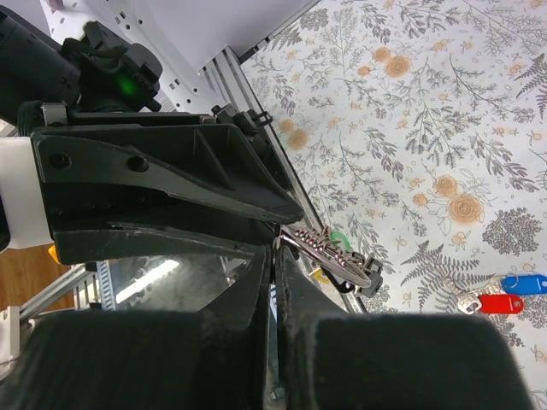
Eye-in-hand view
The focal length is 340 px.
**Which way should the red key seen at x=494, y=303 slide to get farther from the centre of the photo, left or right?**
right

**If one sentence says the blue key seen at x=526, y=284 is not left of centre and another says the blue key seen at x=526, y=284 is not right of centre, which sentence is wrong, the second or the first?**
the second

